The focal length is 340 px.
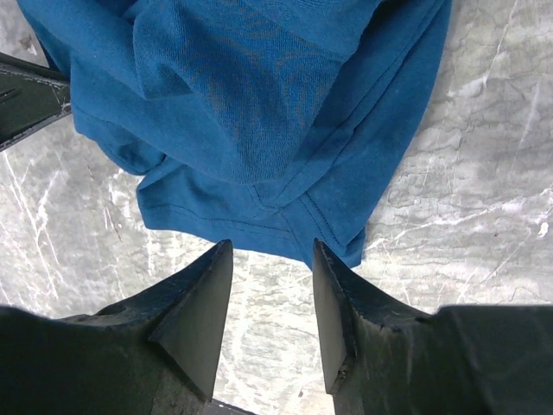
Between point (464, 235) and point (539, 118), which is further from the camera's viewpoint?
point (464, 235)

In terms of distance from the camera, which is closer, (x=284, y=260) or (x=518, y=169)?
(x=518, y=169)

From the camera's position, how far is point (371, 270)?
0.232 metres

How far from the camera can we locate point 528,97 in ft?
0.494

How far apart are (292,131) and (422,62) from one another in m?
0.069

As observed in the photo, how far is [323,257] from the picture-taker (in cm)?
12.0

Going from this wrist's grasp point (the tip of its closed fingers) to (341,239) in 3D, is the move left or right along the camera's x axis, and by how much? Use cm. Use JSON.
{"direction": "right", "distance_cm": 4.1}

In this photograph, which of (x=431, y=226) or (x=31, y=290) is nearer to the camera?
(x=431, y=226)

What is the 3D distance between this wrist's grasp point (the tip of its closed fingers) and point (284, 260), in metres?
0.114

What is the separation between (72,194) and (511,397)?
384 millimetres

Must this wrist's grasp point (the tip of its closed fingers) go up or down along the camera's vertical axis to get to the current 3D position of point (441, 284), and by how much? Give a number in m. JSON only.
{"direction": "down", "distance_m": 0.031}

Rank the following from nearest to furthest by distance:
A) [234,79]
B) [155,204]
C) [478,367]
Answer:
[478,367], [234,79], [155,204]

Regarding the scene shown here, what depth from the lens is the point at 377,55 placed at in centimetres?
15.0

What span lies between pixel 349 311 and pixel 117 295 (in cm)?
39.5

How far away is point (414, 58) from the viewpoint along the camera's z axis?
0.495 feet

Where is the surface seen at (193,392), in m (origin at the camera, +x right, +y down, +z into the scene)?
(-0.023, 0.049, 0.088)

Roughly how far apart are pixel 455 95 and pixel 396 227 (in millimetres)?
82

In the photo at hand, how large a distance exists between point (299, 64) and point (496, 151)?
0.360ft

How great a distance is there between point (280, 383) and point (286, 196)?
0.235 m

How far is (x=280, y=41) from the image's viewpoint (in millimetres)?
125

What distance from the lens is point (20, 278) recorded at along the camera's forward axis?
1.633ft

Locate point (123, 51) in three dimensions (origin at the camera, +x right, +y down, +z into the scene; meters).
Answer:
(-0.069, -0.067, 0.147)

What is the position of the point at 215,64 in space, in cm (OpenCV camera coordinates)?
(-2.5, -5.3, 12.7)

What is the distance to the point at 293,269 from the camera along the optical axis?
0.261 m

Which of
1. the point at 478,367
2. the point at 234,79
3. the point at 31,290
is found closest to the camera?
the point at 478,367

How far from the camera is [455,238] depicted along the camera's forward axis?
0.197m

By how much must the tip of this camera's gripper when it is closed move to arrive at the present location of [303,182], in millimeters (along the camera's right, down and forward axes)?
(17, -31, 45)
